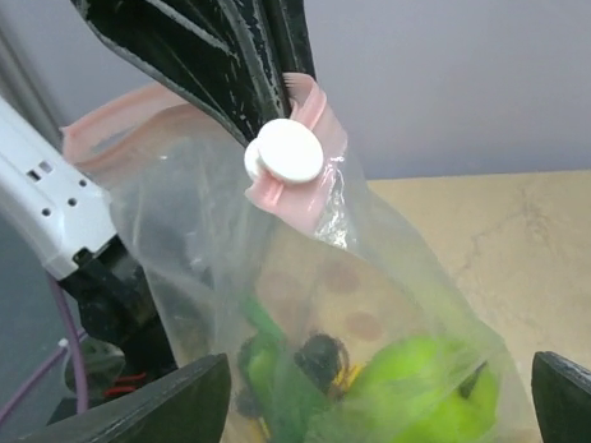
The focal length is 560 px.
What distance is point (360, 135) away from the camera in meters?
0.680

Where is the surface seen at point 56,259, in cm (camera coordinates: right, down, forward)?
(-16.9, 2.8, 43.1)

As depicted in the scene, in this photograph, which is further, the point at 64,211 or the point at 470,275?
the point at 470,275

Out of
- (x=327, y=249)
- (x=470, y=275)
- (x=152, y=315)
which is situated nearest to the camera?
(x=327, y=249)

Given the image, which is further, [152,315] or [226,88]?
[152,315]

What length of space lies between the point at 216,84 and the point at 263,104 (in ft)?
0.071

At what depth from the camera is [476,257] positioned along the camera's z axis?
54.1 centimetres

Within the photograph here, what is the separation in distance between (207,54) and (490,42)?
1.580ft

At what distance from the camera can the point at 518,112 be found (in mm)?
603

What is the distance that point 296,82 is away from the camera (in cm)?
15.1

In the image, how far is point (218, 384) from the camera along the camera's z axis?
0.138 m

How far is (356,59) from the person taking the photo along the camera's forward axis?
0.616 metres

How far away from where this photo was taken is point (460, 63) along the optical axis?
1.922 feet

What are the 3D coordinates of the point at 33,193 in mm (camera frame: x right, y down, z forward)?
(-180, -19, 420)

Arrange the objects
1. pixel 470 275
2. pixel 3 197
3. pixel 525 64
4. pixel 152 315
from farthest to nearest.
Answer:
pixel 525 64 > pixel 470 275 > pixel 152 315 > pixel 3 197

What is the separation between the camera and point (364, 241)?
0.451 ft

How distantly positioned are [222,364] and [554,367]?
0.079 metres

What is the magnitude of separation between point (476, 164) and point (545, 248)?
16.8 centimetres

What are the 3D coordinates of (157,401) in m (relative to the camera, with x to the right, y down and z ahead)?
(-0.024, 0.032, 0.104)

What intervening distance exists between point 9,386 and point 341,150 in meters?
0.539

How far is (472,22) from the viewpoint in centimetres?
55.4

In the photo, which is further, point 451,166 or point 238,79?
point 451,166

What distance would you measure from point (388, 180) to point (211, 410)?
57.4 cm
